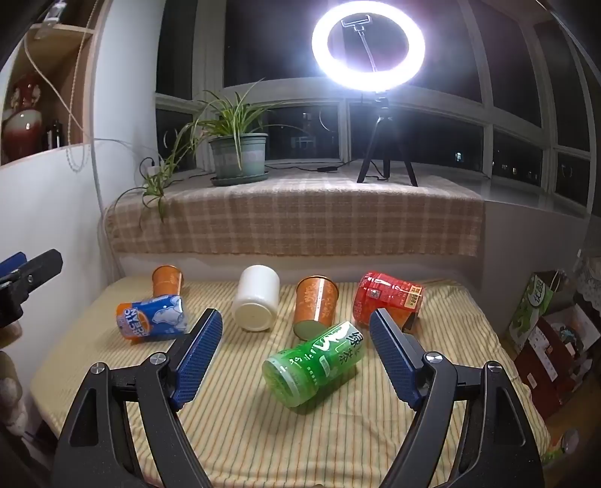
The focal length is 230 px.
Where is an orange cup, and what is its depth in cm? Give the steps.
Location: (314, 305)
Opposite edges: (295, 306), (335, 310)
Apparent size = √((335 − 295)² + (310 − 306)²) = 40 px
Actual size ≈ 5.9 cm
Depth = focal length × actual size ÷ apparent size = 230 × 5.9 ÷ 40 = 33.9 cm
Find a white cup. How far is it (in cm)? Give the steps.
Location: (256, 302)
Opposite edges: (235, 293), (278, 303)
Apparent size = √((278 − 235)² + (303 − 293)²) = 44 px
Actual size ≈ 6.6 cm
Depth = focal length × actual size ÷ apparent size = 230 × 6.6 ÷ 44 = 34.5 cm
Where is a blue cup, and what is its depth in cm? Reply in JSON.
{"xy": [152, 317], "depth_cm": 30.0}
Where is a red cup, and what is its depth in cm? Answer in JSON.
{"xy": [387, 298], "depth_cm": 29.5}
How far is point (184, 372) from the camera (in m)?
0.069
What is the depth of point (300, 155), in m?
1.113
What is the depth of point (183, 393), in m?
0.064
